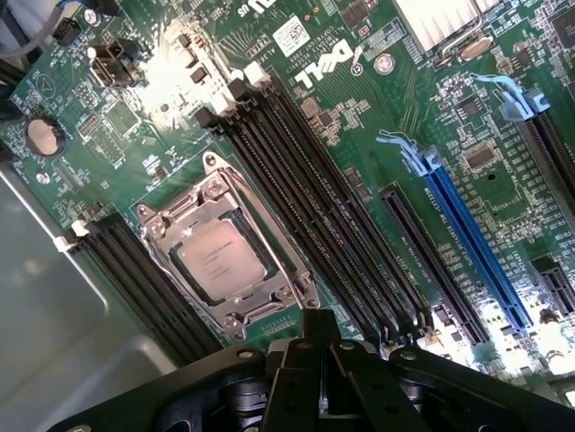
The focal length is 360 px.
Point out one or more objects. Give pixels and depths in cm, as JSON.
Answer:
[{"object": "cpu cover", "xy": [260, 238], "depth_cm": 18.4}, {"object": "green motherboard", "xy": [360, 117], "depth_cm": 15.6}, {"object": "shorter black bank", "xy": [148, 284], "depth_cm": 21.8}]

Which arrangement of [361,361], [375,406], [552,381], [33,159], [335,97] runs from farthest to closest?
[33,159] > [552,381] > [335,97] > [361,361] > [375,406]

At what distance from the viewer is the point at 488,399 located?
80 millimetres

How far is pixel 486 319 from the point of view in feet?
0.572

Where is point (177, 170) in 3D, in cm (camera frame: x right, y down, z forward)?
(-5.8, -2.6, 18.9)

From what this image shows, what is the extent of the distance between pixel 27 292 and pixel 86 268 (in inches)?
1.45

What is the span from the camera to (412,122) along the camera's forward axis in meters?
0.151

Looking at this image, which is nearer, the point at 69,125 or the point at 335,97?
the point at 335,97

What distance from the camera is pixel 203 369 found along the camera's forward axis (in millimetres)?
95

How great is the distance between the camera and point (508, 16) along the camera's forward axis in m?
0.130

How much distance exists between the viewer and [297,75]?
0.512ft

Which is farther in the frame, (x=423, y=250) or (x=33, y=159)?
(x=33, y=159)

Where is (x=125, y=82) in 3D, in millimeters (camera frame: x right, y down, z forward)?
(-79, -68, 172)

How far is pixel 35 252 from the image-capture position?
208mm

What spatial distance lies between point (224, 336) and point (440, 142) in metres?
0.167

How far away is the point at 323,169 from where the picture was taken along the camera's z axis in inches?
6.44

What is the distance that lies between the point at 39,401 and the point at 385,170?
205mm
